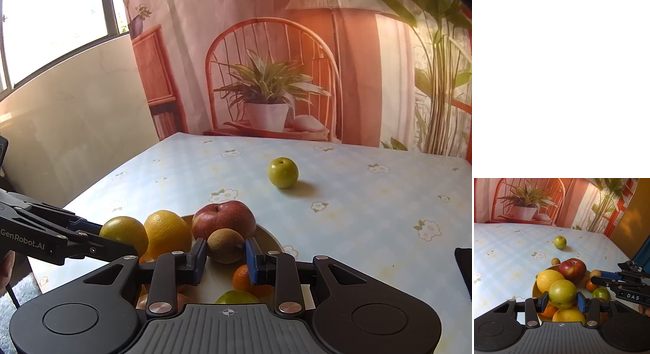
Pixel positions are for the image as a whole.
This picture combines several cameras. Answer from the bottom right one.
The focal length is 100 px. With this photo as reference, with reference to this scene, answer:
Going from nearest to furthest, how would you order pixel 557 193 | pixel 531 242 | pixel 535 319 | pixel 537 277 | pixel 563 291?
pixel 535 319, pixel 563 291, pixel 537 277, pixel 531 242, pixel 557 193

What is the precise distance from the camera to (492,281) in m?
0.201

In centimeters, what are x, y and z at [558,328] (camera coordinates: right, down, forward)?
(-0.2, 3.9, 5.4)

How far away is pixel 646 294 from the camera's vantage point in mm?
113

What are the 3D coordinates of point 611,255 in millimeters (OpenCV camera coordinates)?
(249, -53, 469)

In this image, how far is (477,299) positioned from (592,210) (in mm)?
745

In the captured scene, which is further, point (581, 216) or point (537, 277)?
point (581, 216)

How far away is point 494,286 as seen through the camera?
19.4 centimetres

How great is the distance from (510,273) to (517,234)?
200 mm

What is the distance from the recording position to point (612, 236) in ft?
2.587

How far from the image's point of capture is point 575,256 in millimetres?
367

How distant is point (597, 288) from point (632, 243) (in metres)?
0.787

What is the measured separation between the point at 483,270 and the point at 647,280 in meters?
0.395

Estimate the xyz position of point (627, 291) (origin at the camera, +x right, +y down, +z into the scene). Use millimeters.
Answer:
(107, 41, 134)

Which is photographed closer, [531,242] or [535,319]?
[535,319]

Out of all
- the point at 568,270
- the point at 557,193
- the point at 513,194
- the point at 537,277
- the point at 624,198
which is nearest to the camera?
the point at 537,277

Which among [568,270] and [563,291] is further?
[568,270]

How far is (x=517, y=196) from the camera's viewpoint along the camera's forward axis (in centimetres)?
41.7

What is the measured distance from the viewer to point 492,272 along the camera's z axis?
0.217 m

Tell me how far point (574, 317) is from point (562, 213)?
599 millimetres

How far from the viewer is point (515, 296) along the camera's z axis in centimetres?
19.8

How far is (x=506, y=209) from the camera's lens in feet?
1.487

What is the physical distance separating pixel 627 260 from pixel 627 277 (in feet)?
1.293
